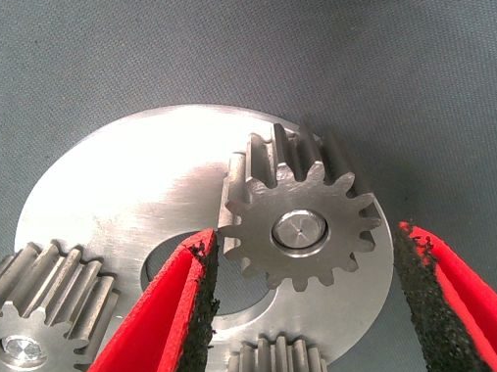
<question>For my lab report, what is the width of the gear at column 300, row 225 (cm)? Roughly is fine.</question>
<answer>4 centimeters wide.</answer>
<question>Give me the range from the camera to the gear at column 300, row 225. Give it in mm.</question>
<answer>95 millimeters.</answer>
